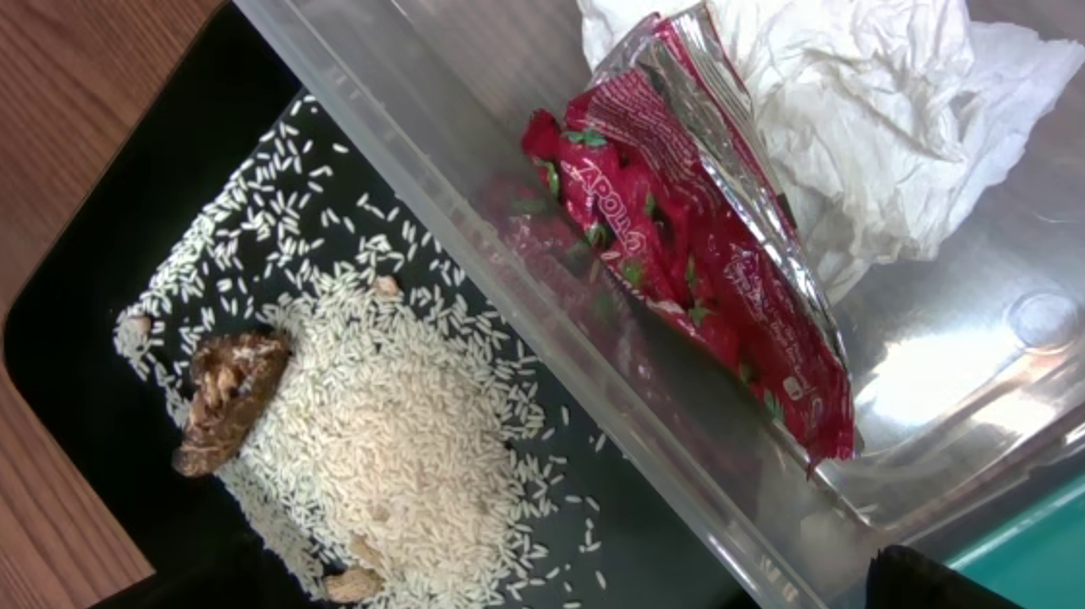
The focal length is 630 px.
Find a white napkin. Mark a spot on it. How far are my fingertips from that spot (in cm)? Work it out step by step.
Where the fingertips would meet: pixel (564, 572), depth ≈ 9.5 cm
White napkin: pixel (902, 89), depth ≈ 16.1 cm
Ahead = object depth - fingertip depth = 16.1 - 9.5 = 6.6 cm
Right of the fingertips ≈ 8.7 cm
Down from the fingertips ≈ -10.1 cm
Distance = sqrt(ahead^2 + right^2 + down^2) = sqrt(6.6^2 + 8.7^2 + (-10.1)^2) = 14.9 cm
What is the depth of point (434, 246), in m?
0.234
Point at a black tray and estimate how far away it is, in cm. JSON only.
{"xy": [231, 87], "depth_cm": 22.5}
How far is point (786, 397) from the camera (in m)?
0.152
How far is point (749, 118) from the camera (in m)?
0.170
